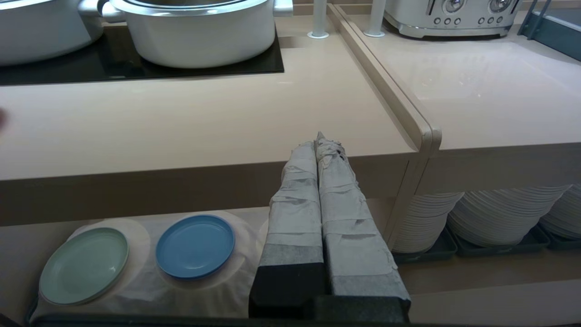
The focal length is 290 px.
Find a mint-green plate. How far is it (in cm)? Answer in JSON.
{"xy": [85, 265], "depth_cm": 70.7}
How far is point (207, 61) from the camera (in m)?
0.562
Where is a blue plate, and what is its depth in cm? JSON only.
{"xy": [194, 249], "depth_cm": 73.4}
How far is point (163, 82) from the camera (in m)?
0.544
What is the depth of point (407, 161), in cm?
40.0
